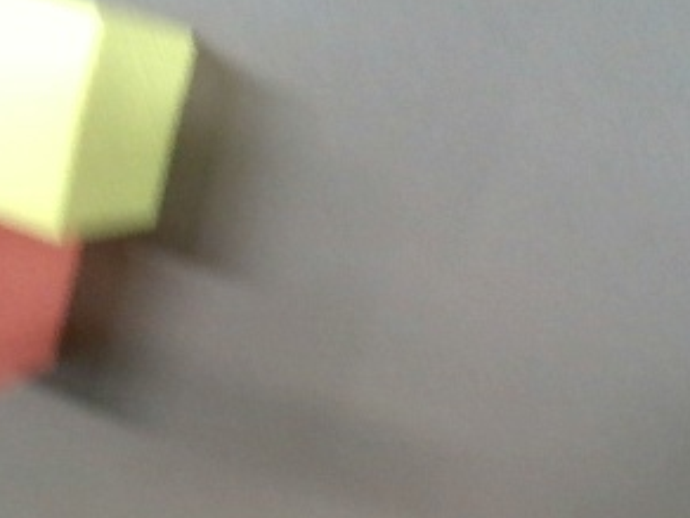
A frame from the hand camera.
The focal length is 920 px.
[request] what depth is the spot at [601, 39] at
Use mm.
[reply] approx. 266 millimetres
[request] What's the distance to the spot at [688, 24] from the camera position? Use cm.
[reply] approx. 26.0 centimetres
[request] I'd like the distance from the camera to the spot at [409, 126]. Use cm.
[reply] approx. 28.1 centimetres
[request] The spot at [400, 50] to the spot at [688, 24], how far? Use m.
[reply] approx. 0.080 metres
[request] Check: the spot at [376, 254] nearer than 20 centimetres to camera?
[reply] nope
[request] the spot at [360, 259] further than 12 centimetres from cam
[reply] yep
